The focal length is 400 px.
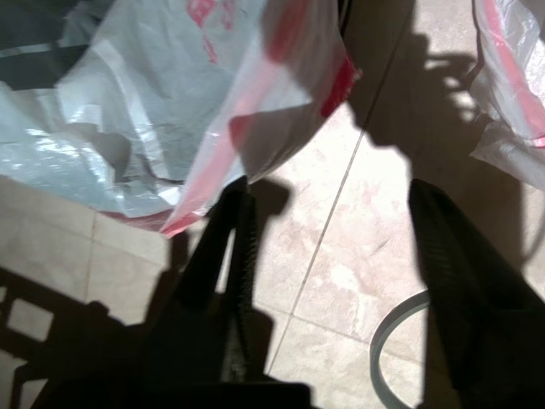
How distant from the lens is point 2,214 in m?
0.61

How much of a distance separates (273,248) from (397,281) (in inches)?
6.64

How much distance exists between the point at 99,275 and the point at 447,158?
51.4 cm

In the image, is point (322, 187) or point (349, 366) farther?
point (349, 366)

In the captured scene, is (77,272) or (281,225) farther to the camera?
(77,272)

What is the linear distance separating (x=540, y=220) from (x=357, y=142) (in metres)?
0.23

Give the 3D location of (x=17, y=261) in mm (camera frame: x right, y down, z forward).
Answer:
(-391, 88, 639)

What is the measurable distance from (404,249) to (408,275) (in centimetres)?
3.9

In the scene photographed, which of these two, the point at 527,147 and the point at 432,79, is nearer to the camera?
the point at 527,147

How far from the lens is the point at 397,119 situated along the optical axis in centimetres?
43.3

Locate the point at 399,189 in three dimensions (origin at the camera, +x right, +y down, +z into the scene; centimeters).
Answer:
(15.0, -1.8, 46.3)

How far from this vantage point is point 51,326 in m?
0.67

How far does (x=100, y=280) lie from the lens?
2.022ft

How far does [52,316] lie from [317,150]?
1.688 ft

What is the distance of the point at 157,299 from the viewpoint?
60.7cm

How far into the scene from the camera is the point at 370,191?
1.548 feet

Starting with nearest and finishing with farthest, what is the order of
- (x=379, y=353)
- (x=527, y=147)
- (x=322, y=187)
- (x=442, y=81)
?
(x=527, y=147), (x=442, y=81), (x=322, y=187), (x=379, y=353)

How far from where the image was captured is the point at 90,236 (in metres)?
0.59

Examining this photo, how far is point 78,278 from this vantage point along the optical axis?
0.62 metres

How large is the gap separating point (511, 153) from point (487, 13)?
13.8cm

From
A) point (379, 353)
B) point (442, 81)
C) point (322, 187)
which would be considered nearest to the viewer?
point (442, 81)

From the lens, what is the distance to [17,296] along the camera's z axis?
66.6cm

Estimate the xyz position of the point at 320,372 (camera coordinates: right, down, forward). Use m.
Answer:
(0.072, 0.252, 0.591)
